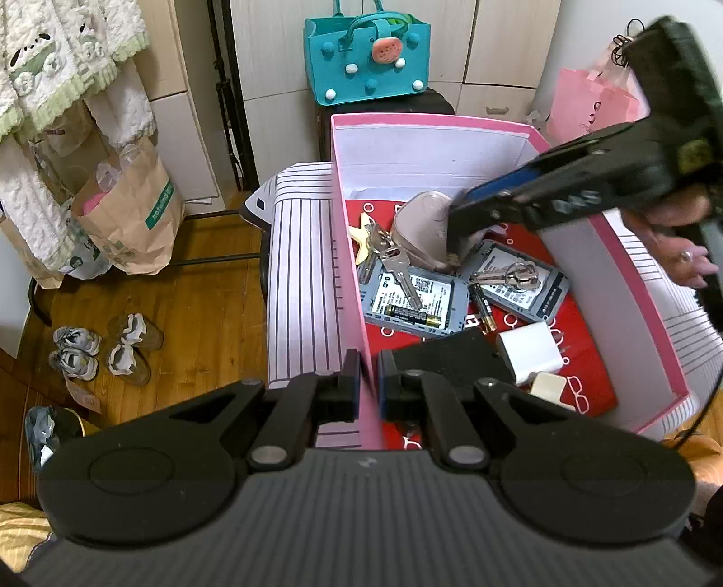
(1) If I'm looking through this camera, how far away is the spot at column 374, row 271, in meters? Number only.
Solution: 0.285
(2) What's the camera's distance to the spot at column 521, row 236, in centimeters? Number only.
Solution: 31.7
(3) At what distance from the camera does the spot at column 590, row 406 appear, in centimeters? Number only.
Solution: 20.9
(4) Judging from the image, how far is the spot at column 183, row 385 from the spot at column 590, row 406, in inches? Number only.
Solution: 39.8
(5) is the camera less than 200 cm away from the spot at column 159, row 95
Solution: yes
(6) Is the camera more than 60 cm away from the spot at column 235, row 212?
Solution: yes
